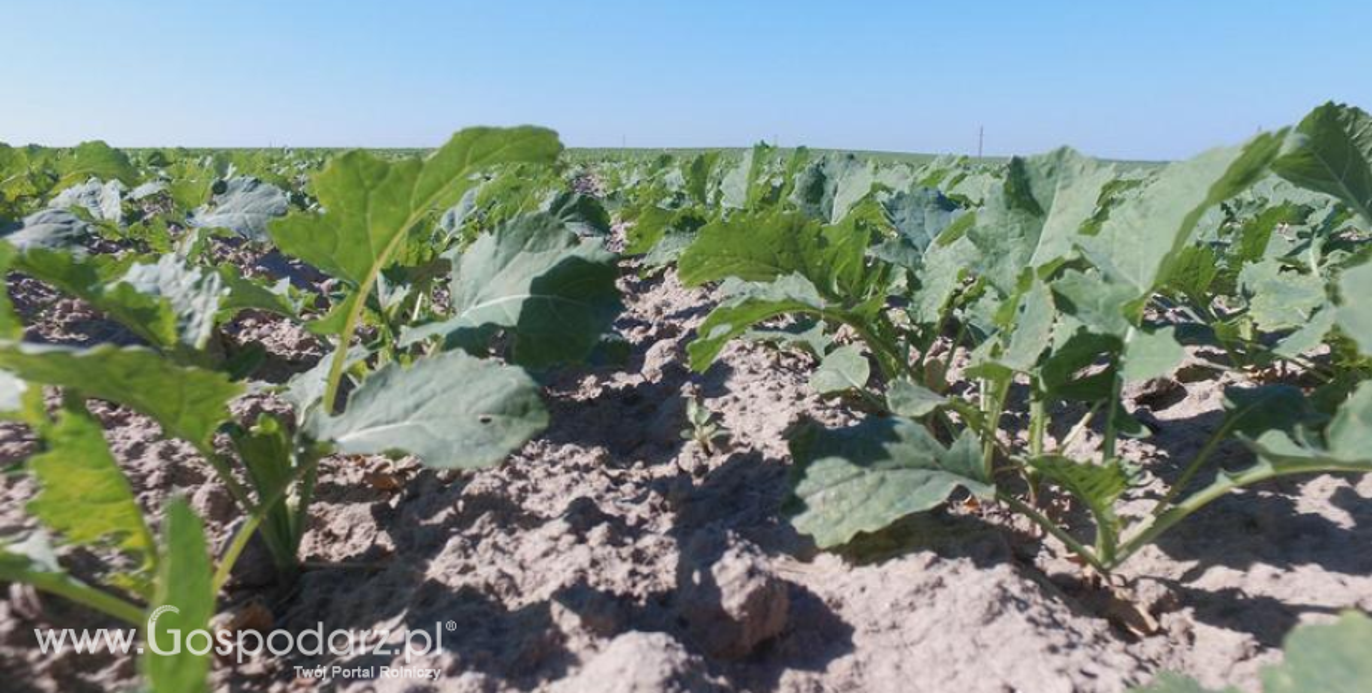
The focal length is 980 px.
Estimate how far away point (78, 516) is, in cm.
34.3
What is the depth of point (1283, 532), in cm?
44.4
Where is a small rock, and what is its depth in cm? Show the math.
Pixel: (731, 596)
Endpoints: (707, 531), (750, 652)
Size in the image = sqrt((750 - 707)^2 + (652 - 531)^2) = 128 px
Real size: about 5.0 cm
Distance = focal length * real size / size in the image = 980 * 5.0 / 128 = 38.3 cm
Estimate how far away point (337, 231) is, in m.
0.439
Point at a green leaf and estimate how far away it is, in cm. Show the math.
Pixel: (395, 198)
Endpoints: (285, 252), (548, 130)
Size in the image = sqrt((548 - 285)^2 + (252 - 130)^2) = 290 px
Real size: about 12.7 cm
Distance = focal length * real size / size in the image = 980 * 12.7 / 290 = 42.9 cm
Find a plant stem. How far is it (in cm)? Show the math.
Pixel: (258, 520)
Endpoints: (214, 583), (315, 455)
Size in the image = sqrt((315 - 214)^2 + (583 - 455)^2) = 163 px
Real size: about 6.1 cm
Distance = focal length * real size / size in the image = 980 * 6.1 / 163 = 36.7 cm
